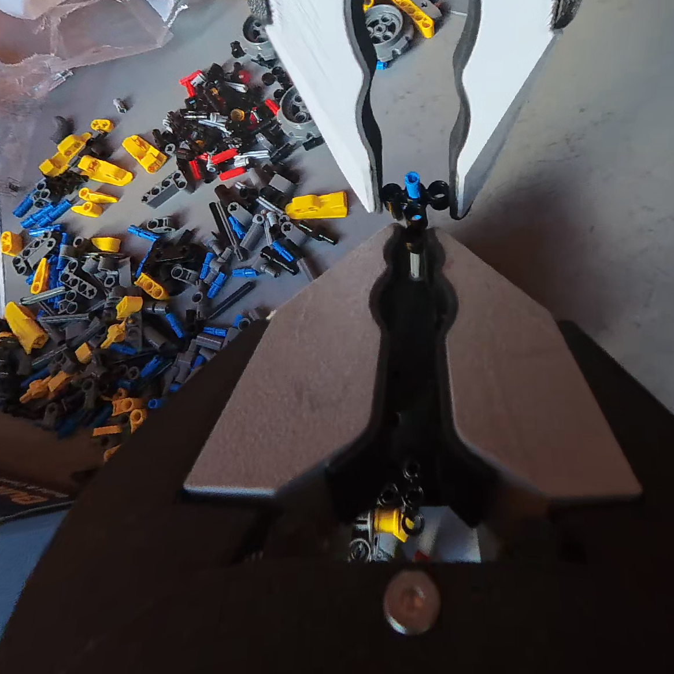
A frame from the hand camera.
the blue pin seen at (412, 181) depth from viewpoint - 147 mm
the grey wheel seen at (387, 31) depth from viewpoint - 261 mm
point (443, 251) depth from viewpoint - 113 mm
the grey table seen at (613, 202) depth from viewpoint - 212 mm
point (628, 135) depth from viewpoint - 213 mm
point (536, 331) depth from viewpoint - 87 mm
